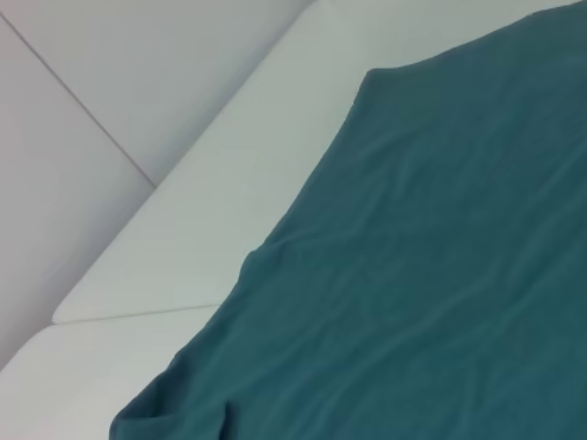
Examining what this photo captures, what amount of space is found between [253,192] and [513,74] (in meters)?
0.272

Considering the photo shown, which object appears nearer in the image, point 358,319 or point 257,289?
point 358,319

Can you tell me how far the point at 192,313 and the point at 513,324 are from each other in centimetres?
32.2

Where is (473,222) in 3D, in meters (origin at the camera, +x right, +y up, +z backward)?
(0.109, -0.001, -0.507)

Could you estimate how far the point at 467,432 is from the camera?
0.374 metres

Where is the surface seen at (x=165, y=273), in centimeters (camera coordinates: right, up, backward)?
(-11.5, -4.8, -77.7)

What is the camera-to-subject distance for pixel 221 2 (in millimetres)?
1108

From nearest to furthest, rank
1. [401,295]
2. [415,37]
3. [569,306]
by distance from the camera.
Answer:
[569,306] → [401,295] → [415,37]

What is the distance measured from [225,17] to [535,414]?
85.1cm

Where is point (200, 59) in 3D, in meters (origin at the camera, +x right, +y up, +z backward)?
(-0.114, 0.200, -1.084)

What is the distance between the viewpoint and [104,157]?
0.990 m

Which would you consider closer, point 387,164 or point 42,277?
point 387,164

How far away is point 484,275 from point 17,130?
622 mm

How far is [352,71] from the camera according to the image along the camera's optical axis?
2.864 ft

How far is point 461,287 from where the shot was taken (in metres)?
0.464

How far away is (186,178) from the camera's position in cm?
94.9

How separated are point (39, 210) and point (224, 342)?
427mm

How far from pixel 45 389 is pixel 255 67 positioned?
55.0cm

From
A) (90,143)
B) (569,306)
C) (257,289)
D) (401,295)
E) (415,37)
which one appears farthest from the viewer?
(90,143)

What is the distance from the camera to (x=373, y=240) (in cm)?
56.5

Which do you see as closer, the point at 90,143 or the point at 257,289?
the point at 257,289

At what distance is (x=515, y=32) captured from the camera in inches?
27.20

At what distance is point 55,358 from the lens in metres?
0.782
